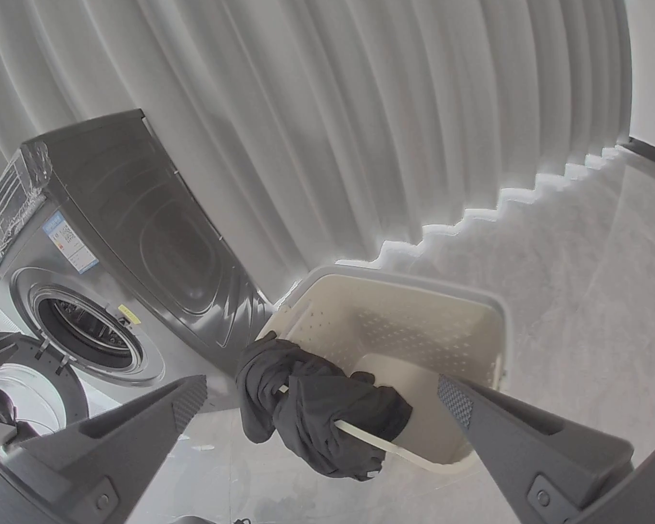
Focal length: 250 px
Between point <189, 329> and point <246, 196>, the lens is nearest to point <189, 329>.
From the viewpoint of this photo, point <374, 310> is 0.539m away.
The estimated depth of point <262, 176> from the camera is 0.694m.
